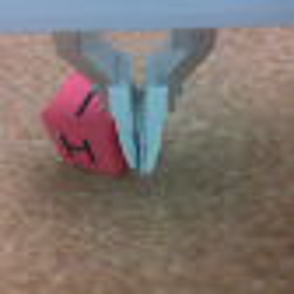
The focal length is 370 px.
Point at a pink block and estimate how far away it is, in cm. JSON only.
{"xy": [89, 138], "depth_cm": 18.6}
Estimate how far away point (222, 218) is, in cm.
17.5
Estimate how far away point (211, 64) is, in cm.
23.0
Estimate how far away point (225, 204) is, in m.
0.179
